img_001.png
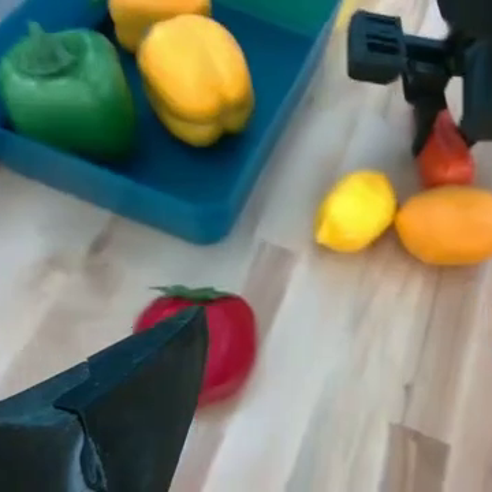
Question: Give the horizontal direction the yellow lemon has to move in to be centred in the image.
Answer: left

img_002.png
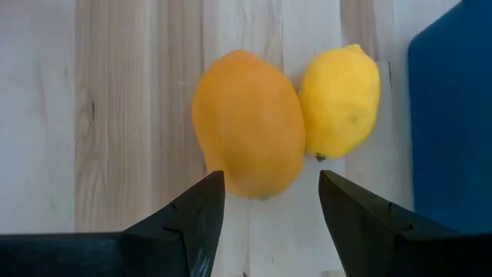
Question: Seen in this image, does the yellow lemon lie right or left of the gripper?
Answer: right

